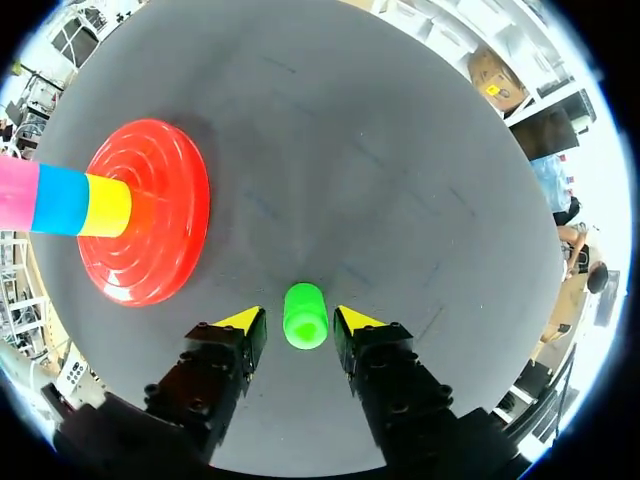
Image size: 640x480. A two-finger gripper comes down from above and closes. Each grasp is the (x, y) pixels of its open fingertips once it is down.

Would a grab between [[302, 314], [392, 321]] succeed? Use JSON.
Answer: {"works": false, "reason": "finger_hits_object"}

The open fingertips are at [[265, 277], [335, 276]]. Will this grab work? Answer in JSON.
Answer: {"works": false, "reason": "slips"}

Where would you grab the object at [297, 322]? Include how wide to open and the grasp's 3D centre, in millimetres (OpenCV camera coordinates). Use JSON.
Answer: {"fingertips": [[269, 310], [336, 306]], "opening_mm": 44, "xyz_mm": [-3, 49, 132]}

